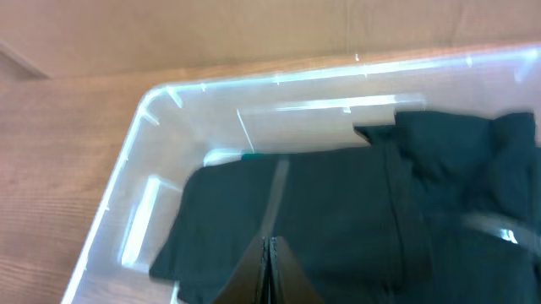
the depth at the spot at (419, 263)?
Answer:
20.0 cm
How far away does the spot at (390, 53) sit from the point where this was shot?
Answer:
41.6 cm
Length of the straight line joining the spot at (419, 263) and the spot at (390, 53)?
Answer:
32.6 cm
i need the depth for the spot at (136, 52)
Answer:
51.4 cm
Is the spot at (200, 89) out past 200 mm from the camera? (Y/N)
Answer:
Y
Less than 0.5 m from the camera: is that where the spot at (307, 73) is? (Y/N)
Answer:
Y
